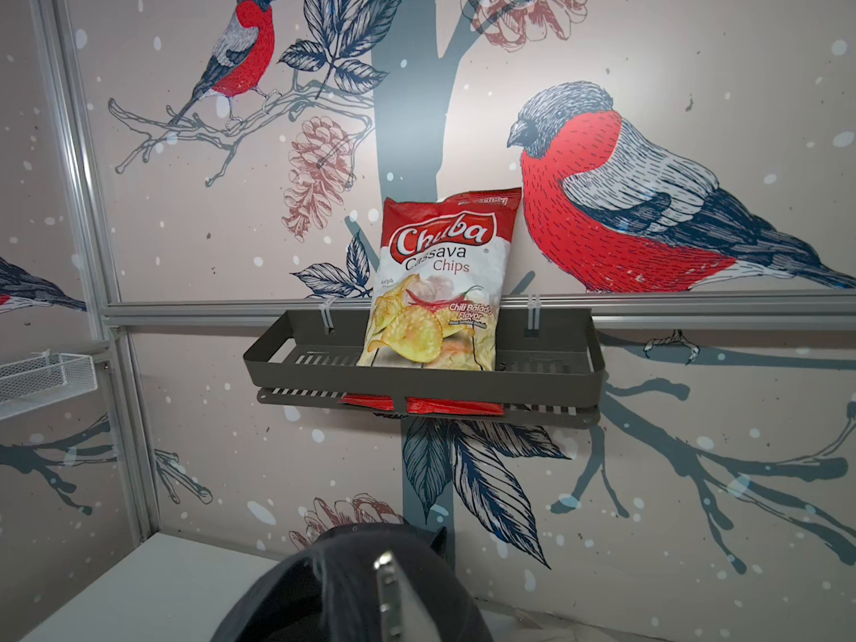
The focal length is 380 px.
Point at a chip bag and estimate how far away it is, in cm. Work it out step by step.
Pixel: (444, 250)
Opposite edges: (379, 266), (501, 286)
Size in pixels = sqrt((501 - 379)^2 + (286 - 266)^2) = 124 px
Physical size ≈ 15.9 cm
Distance = focal length * physical size / size in pixels = 380 * 15.9 / 124 = 48.7 cm
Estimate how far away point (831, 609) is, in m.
0.47
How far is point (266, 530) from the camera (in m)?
0.73
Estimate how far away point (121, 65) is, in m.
0.62
